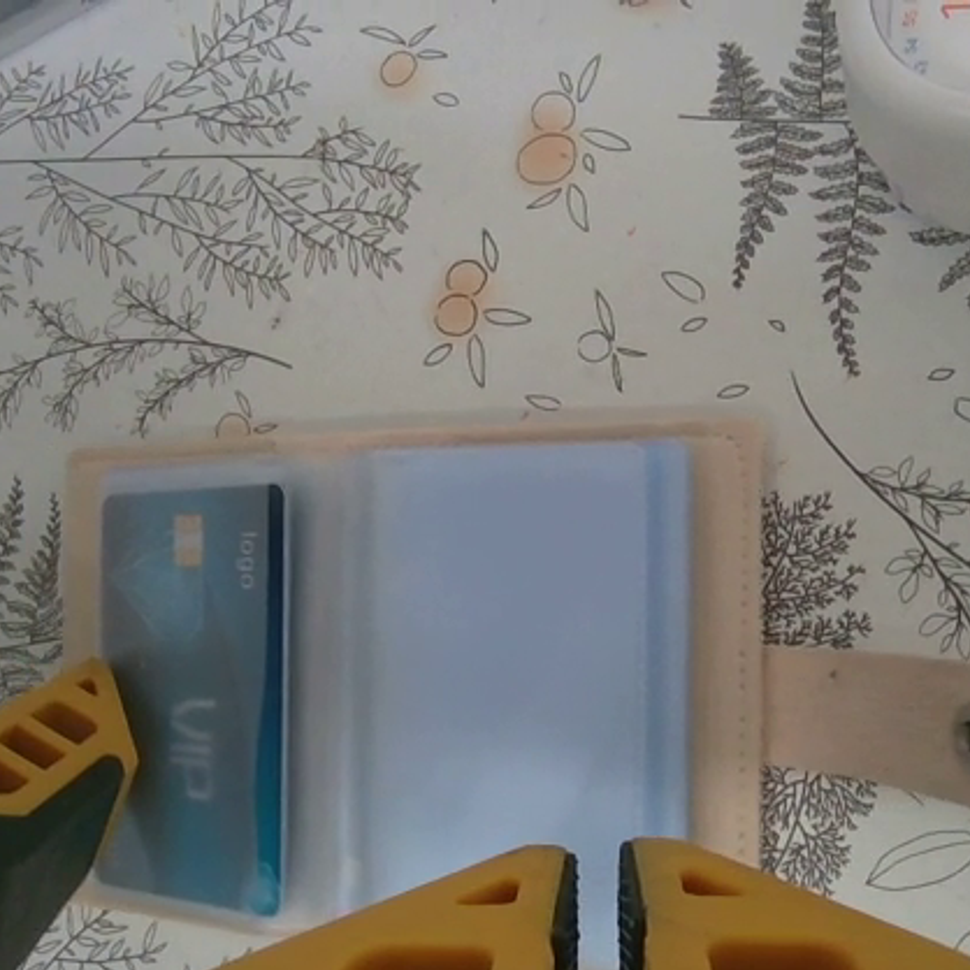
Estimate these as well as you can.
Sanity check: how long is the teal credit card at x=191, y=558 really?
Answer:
8.7 centimetres
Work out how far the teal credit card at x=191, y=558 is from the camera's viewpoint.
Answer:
19.4 centimetres
